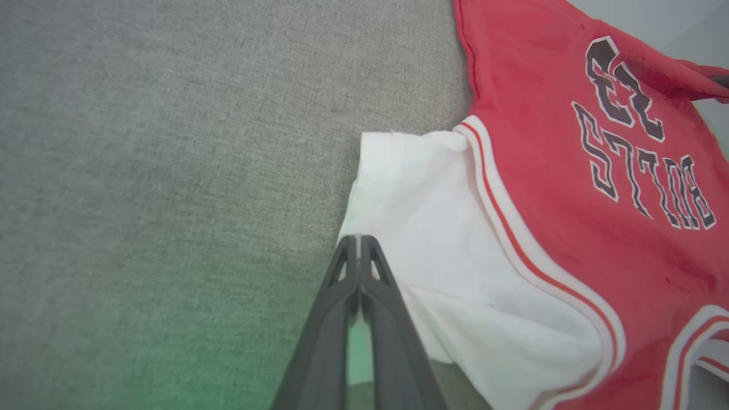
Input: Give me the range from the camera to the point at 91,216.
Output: 89 millimeters.
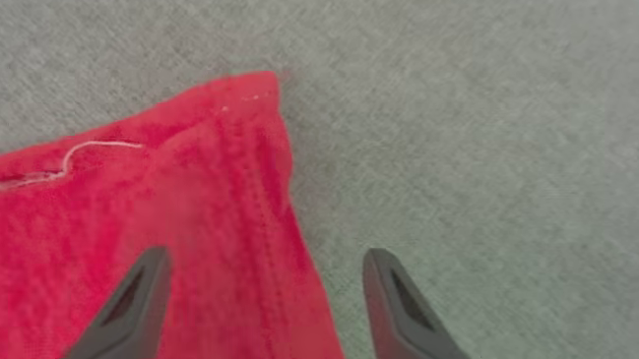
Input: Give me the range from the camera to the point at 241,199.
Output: 129 millimeters.
